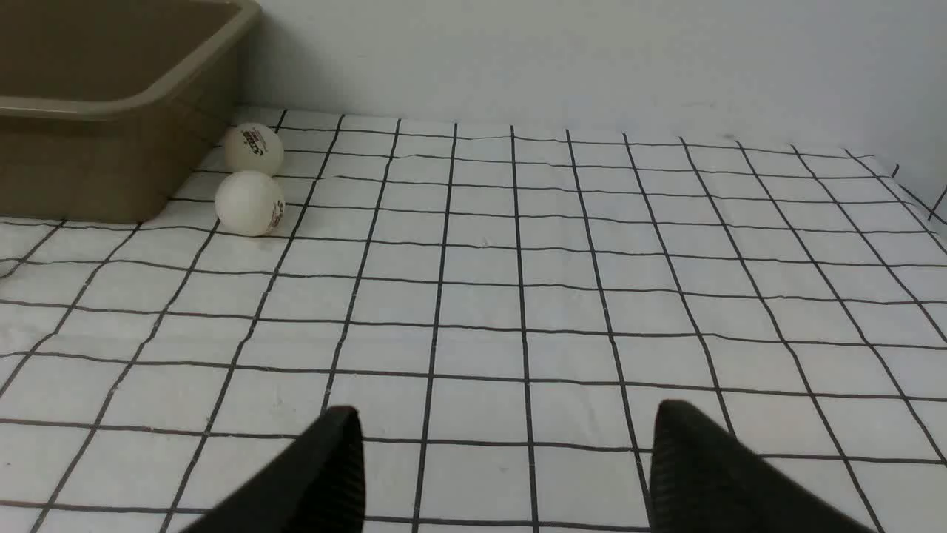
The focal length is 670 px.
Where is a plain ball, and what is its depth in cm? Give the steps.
Location: (248, 198)
Endpoints: (249, 170), (249, 235)
Span in pixels = 235 - 170 = 65 px
Real span ~ 4.0 cm
Depth = focal length * real span / span in pixels = 670 * 4.0 / 65 = 41.2 cm
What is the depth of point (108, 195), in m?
0.40
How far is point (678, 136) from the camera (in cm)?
59.2
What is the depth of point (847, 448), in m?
0.32
